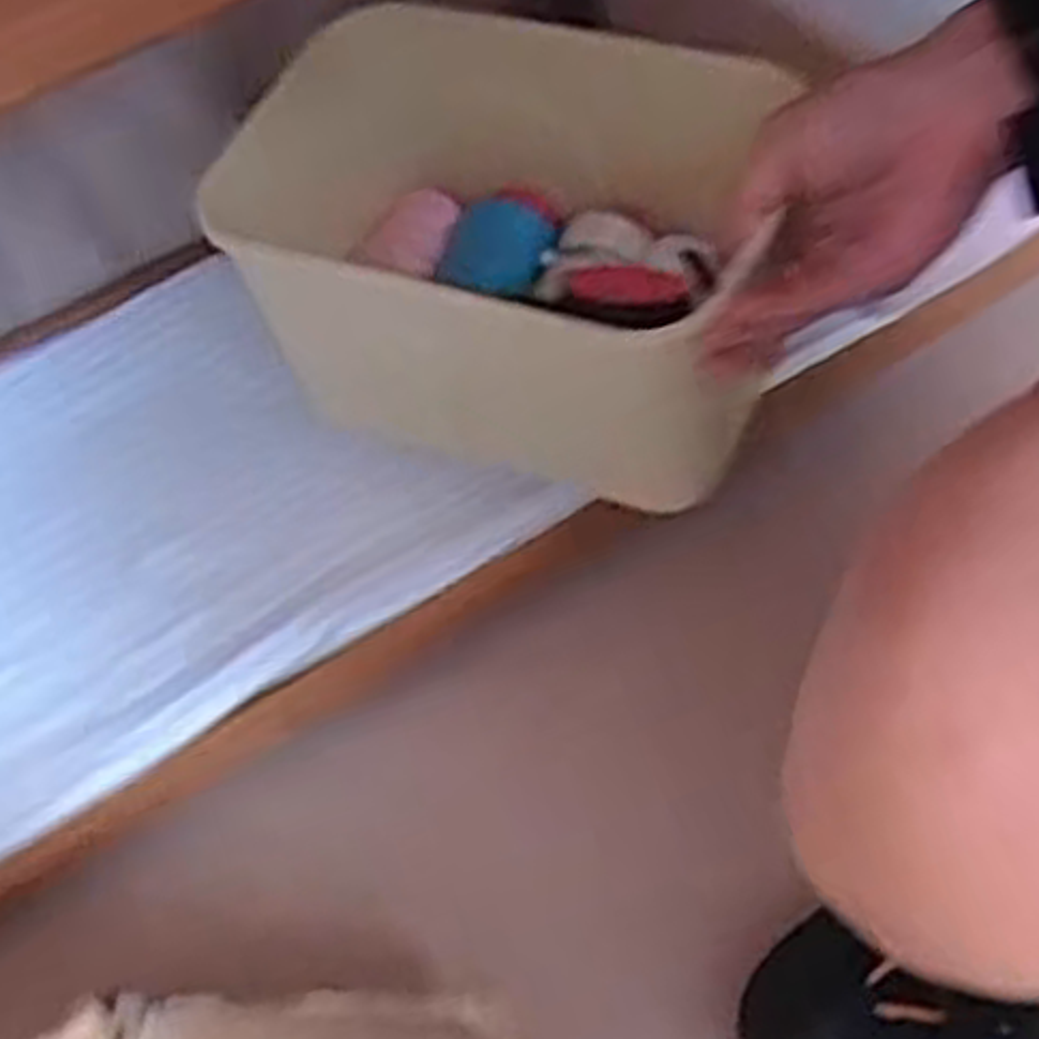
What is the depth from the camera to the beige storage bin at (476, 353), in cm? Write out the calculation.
Opposite edges: (199, 215), (711, 307)
True size across the line of sight ≈ 24.8 cm
Apparent size = √((711 − 199)² + (307 − 215)²) = 520 px
Focal length ≈ 1430 px
Depth = focal length × true size ÷ apparent size = 1430 × 24.8 ÷ 520 = 68.2 cm
